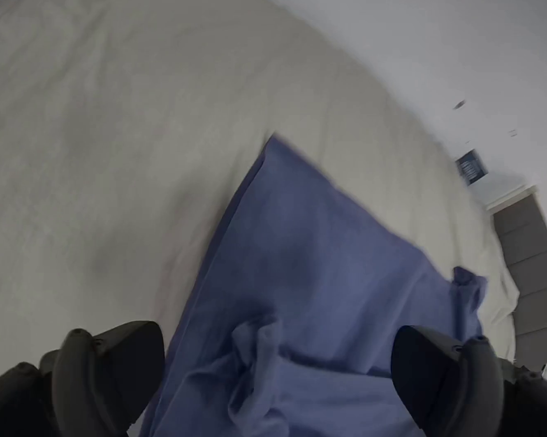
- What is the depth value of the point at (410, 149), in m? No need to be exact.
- around 0.48 metres
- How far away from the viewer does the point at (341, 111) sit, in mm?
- around 367 millimetres
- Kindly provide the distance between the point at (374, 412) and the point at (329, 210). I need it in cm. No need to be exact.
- around 23 centimetres
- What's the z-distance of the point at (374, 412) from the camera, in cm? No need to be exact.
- around 18 centimetres
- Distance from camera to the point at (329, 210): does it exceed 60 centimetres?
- nope
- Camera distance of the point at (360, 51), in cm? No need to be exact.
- around 66 centimetres
